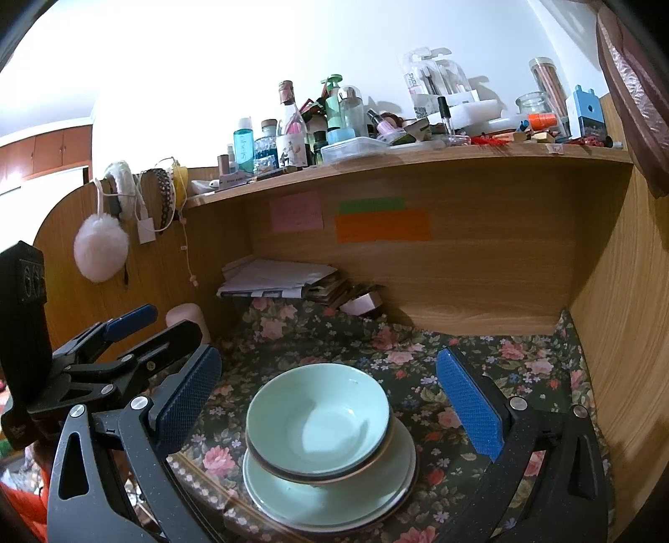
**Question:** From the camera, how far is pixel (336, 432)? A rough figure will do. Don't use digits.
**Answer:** Ten inches.

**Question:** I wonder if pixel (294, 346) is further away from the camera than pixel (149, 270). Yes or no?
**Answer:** Yes.

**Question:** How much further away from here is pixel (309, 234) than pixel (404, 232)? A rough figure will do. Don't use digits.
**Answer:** Four inches.

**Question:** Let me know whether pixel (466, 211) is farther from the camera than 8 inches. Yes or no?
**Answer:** Yes.

